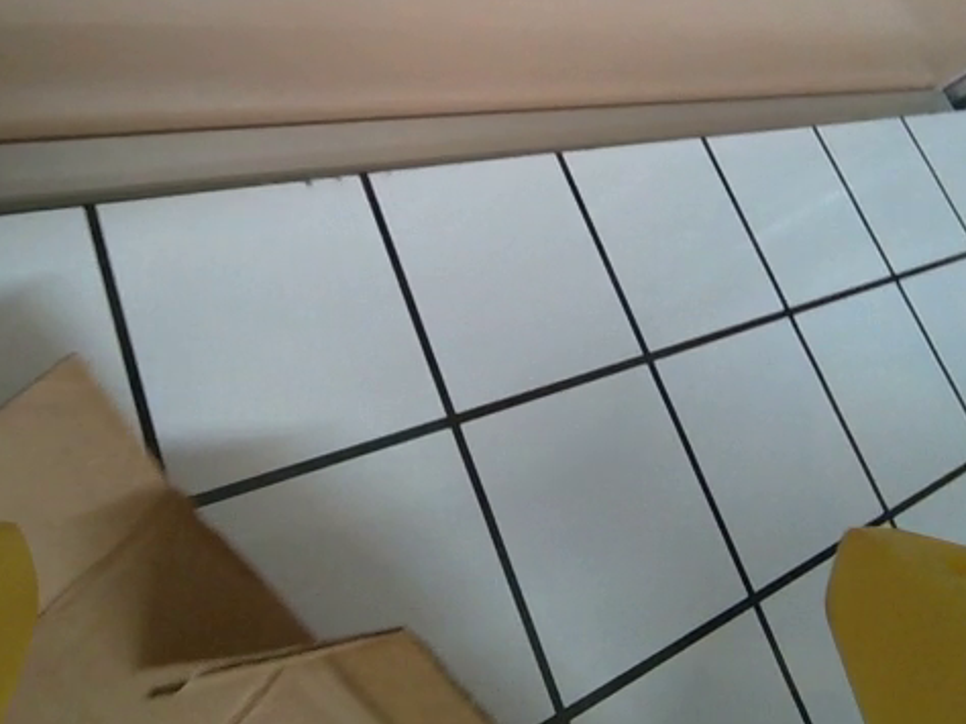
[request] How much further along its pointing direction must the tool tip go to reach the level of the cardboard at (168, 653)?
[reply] 7.0cm along the approach axis.
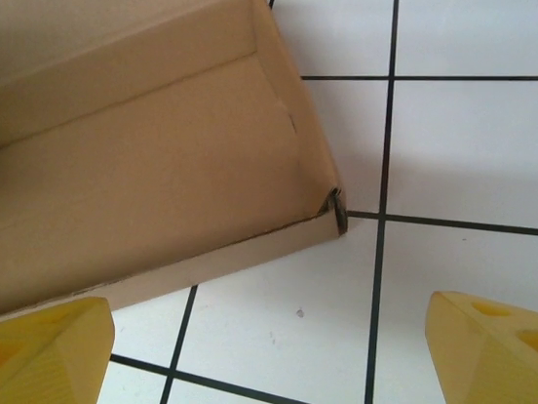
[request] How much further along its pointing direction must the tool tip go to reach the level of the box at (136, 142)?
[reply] 19.4cm along the approach axis.
